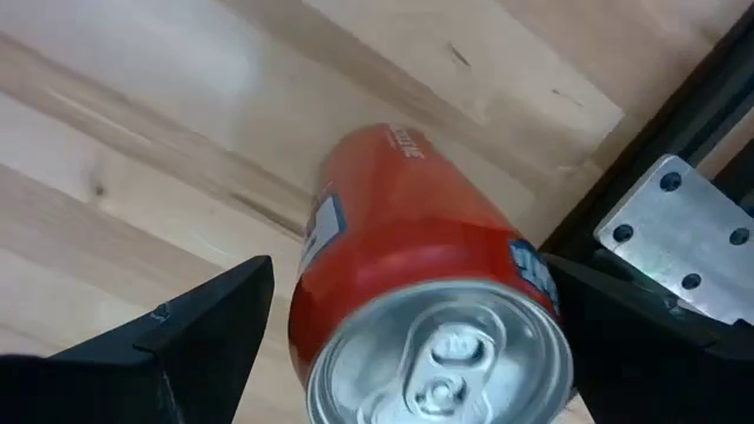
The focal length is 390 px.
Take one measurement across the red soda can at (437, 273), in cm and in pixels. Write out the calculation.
Physical size ≈ 5.4 cm
Edges: (301, 273), (548, 273)
Size in the image = 548 - 301 = 247 px
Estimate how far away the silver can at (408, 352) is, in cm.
8.0
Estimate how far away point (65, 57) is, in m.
0.156
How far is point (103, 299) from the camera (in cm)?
20.2
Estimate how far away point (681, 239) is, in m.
0.183
